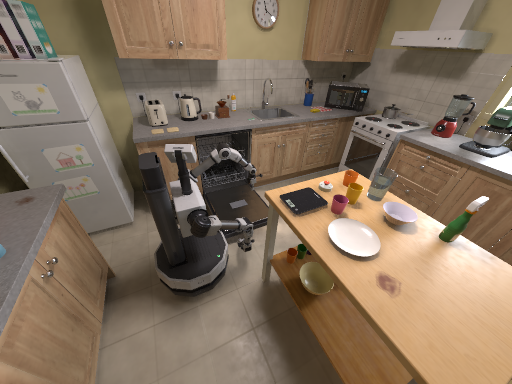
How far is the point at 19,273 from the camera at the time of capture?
69.8cm

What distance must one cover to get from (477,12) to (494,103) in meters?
0.81

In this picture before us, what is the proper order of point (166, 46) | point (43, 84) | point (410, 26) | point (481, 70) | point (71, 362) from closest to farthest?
1. point (71, 362)
2. point (43, 84)
3. point (166, 46)
4. point (481, 70)
5. point (410, 26)

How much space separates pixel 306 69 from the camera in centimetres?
265.9

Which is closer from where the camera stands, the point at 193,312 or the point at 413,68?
the point at 193,312

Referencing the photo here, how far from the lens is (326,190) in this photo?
1.16 meters

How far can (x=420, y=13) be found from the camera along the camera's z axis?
213.7cm

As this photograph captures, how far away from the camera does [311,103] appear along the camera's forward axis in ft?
9.13

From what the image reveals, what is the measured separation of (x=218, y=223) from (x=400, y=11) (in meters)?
3.15

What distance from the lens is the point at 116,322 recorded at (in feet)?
4.52

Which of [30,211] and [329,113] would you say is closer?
[30,211]

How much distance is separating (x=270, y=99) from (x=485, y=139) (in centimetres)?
213.7

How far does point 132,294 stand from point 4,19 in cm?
190.0

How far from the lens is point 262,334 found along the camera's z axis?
53.40 inches

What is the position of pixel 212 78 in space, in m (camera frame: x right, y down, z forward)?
(-0.487, -1.272, 2.231)

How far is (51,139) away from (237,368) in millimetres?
1997

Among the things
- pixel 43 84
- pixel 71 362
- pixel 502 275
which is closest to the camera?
pixel 502 275

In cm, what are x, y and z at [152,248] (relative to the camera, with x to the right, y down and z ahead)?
(-97.6, 53.3, 187.7)

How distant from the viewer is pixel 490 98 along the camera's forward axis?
1835mm

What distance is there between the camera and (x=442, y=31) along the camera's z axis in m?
1.69

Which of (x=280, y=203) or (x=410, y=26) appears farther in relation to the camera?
(x=410, y=26)

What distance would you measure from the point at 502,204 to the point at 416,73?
164.6 centimetres

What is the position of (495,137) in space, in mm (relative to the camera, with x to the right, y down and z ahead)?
(1895, -431, 1575)
